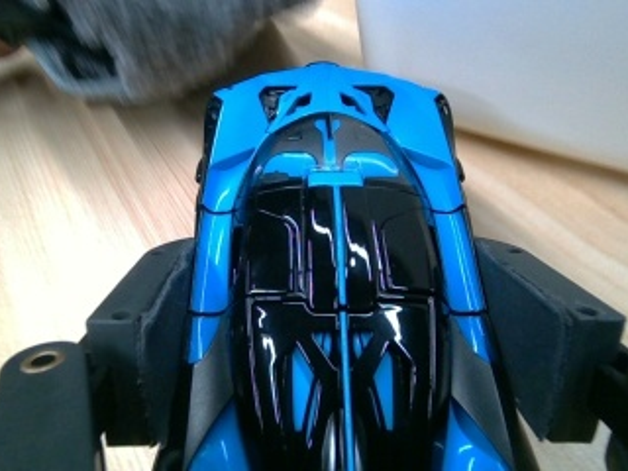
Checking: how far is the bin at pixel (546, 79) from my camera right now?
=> 0.138 m
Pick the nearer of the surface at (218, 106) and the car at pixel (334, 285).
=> The car at pixel (334, 285)
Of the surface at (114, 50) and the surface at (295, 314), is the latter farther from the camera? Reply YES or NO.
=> NO
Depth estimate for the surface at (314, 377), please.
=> 0.069 m
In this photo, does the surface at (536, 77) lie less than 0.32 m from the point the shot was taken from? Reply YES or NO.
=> YES
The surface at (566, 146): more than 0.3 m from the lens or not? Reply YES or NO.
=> NO
